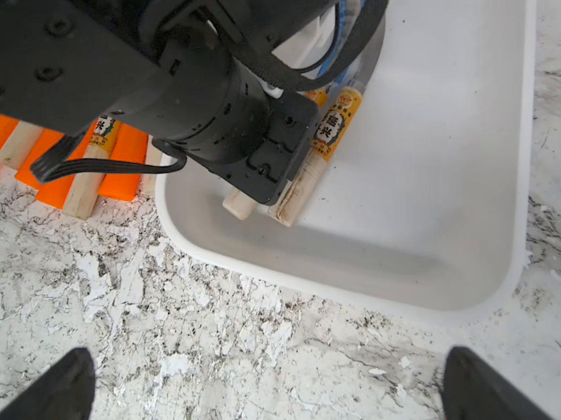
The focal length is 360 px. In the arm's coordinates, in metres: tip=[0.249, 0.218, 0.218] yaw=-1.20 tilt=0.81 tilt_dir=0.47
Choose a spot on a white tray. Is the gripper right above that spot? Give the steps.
White tray: pixel (405, 241)
Spot straight below the gripper: (287, 325)
Offset right in the image ≈ 0.098 m
Offset up in the image ≈ 0.062 m
Image right, in the arm's axes = (cos(yaw), sin(yaw)) = (cos(-1.20), sin(-1.20)) = (0.362, -0.932)
Image up, in the arm's axes = (-sin(yaw), cos(yaw)) = (0.932, 0.362)
Move = offset right · image right + offset up · image up = 0.098 · (0.362, -0.932) + 0.062 · (0.932, 0.362) = (0.093, -0.069) m
New position = tip + move = (0.249, 0.218) + (0.093, -0.069) = (0.342, 0.149) m
Distance to move = √(0.093² + (-0.069)²) = 0.116 m
Lined up (within 0.02 m)? 0.116 ≥ 0.02, so no
